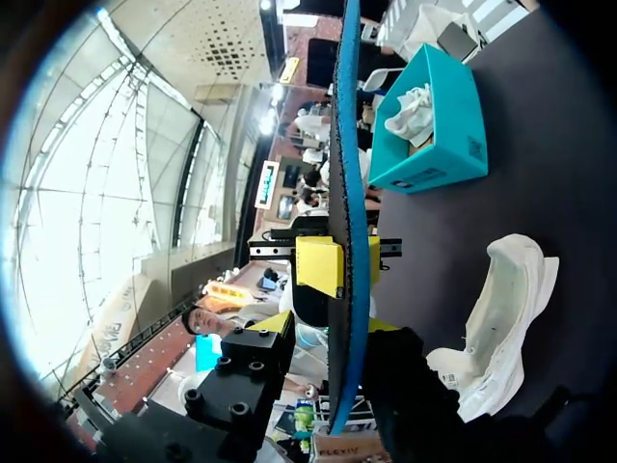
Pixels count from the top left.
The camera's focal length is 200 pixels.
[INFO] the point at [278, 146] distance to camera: 265 inches
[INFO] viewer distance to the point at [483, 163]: 11 inches
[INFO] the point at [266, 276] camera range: 126 inches
